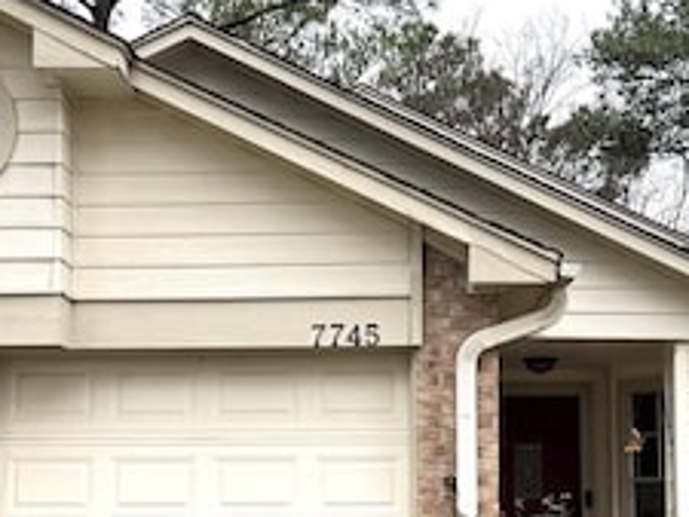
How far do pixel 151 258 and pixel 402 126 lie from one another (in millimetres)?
3540

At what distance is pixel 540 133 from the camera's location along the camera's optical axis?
26.4 meters

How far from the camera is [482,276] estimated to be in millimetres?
7792

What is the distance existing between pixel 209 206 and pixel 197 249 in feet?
0.94

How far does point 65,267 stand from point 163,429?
1223mm

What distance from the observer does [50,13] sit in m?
7.83

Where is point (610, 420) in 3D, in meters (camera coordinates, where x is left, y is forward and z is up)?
(-2.46, 12.01, -1.51)

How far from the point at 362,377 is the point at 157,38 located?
4451 mm

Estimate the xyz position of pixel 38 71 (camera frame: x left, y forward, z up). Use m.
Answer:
(1.87, 7.99, 1.13)

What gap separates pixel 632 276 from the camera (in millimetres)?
9889

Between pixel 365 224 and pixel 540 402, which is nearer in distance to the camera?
pixel 365 224

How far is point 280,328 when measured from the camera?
26.7 ft

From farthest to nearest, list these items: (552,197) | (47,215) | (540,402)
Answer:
(540,402) > (552,197) > (47,215)

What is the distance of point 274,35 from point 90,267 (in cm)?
1218

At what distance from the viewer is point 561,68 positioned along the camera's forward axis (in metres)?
27.5

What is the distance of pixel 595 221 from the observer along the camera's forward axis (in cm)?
959

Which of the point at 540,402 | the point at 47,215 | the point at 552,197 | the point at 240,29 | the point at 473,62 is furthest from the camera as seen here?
the point at 473,62

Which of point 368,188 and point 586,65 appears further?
point 586,65

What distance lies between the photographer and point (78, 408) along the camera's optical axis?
27.2 ft

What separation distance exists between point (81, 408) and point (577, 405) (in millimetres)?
5729

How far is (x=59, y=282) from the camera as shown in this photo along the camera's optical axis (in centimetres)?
781

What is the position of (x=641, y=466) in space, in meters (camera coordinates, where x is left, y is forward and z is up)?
(-2.69, 11.72, -1.89)
